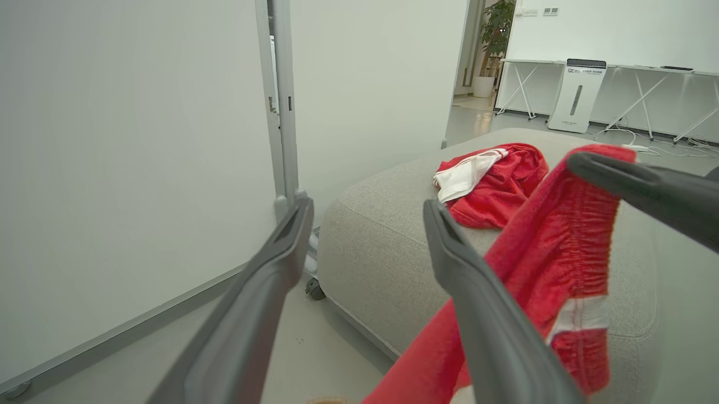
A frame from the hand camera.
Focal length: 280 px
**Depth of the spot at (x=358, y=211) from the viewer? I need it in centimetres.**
50.2 cm.

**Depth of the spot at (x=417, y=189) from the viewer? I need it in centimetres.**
52.4 cm.

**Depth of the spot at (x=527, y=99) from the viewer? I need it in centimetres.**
318.2 cm.

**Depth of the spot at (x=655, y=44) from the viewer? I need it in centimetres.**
221.1 cm.

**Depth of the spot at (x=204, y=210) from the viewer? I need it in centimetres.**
59.9 cm.

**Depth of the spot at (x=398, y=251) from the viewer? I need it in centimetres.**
43.0 cm.

